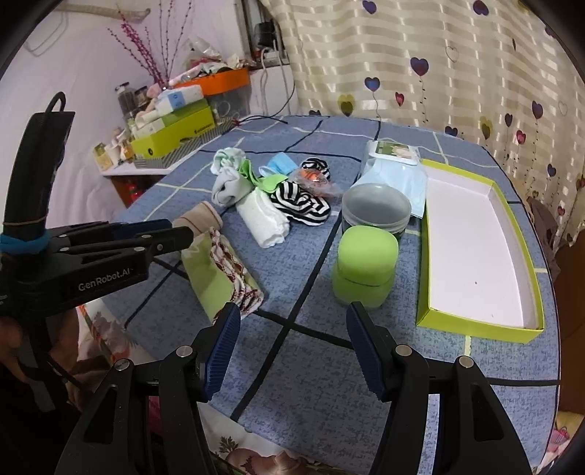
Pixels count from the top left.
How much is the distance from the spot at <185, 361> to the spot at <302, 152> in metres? Taking depth into account, the spot at <185, 361> and the spot at <302, 152> are 0.438 m apart.
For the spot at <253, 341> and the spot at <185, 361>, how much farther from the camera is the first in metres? In this image, the spot at <253, 341> is behind the spot at <185, 361> by roughly 0.117 m.
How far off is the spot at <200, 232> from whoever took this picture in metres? The camera sees the spot at <200, 232> at a depth of 0.258 m.
